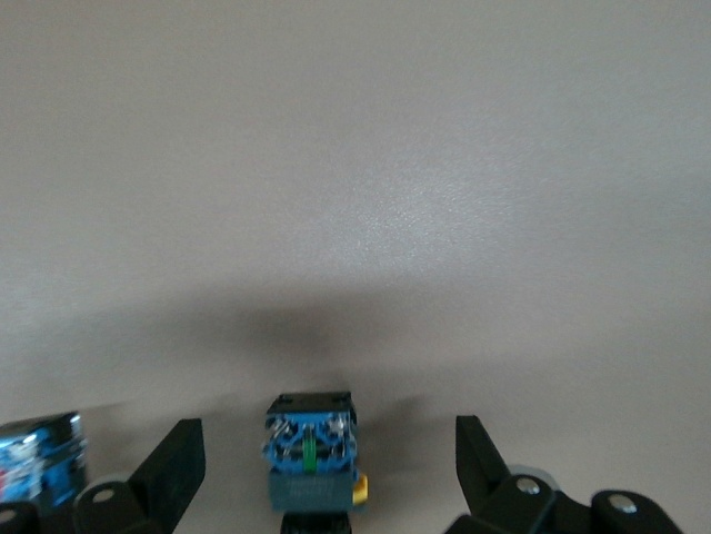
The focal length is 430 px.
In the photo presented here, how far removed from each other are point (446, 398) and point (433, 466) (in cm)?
3.2

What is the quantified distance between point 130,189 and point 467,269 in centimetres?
15.4

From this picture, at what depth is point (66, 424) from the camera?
18.9 cm

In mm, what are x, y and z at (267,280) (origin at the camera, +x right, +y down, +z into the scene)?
(-41, 5, 192)

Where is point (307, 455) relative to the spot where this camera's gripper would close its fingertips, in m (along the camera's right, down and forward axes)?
(-0.009, 0.014, 0.006)

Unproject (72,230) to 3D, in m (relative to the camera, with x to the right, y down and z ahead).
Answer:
(-0.128, -0.017, 0.192)

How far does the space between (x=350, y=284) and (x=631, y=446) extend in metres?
0.147

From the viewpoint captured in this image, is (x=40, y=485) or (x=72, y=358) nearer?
(x=40, y=485)

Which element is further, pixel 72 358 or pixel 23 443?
pixel 72 358

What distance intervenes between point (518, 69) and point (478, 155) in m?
0.042

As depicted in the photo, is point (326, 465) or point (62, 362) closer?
point (326, 465)

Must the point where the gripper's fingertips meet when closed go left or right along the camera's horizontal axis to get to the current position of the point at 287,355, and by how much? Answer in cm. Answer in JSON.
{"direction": "left", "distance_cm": 2.1}

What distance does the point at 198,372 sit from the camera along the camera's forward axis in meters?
0.193

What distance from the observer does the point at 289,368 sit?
19.3cm

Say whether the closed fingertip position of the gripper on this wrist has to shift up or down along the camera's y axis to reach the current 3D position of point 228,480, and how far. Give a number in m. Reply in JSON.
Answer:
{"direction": "down", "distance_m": 0.036}

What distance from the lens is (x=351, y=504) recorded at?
0.558ft

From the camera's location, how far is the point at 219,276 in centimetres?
19.2

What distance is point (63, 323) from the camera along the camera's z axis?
193mm

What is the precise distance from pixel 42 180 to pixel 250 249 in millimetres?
99

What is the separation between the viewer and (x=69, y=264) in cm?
19.2

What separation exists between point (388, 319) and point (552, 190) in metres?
0.093

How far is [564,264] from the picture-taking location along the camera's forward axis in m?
0.191

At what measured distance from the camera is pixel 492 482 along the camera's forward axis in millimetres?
112

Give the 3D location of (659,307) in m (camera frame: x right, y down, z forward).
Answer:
(0.135, 0.017, 0.191)

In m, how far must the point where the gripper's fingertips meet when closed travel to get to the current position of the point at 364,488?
0.036
